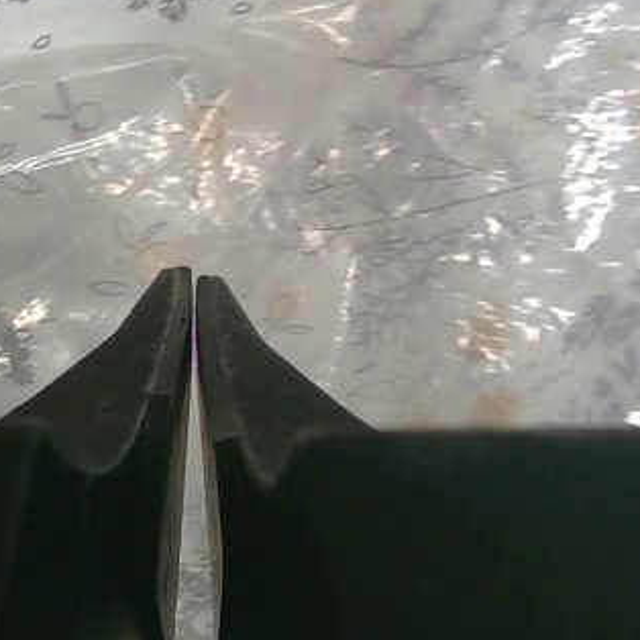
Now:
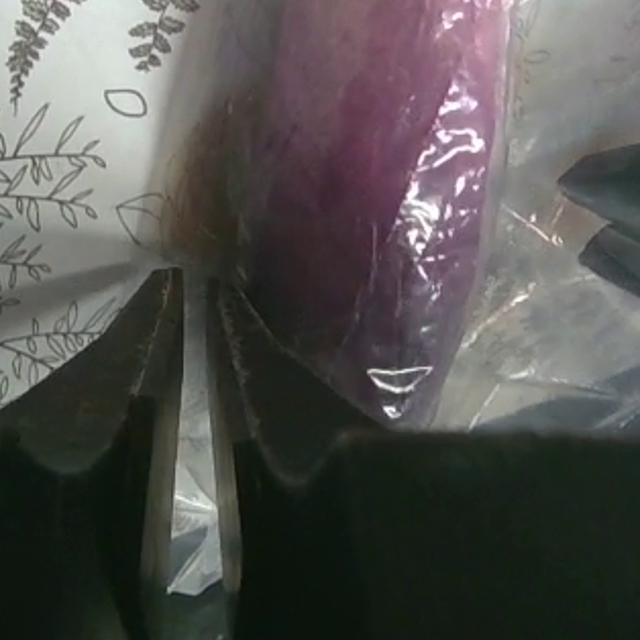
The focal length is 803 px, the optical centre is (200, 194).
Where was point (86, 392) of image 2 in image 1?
on the gripper
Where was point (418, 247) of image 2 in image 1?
out of view
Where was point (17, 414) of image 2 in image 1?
on the gripper
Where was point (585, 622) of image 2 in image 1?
on the gripper
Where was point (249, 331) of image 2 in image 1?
on the gripper
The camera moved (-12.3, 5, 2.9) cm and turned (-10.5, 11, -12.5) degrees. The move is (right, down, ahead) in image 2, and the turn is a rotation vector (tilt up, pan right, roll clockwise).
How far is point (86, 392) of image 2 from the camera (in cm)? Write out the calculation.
Match in image 1: it moves with the camera, so can't triangulate
Depth ≈ 8.9 cm
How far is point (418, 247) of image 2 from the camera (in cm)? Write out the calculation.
Match in image 1: out of view, so can't triangulate
Depth ≈ 12.8 cm
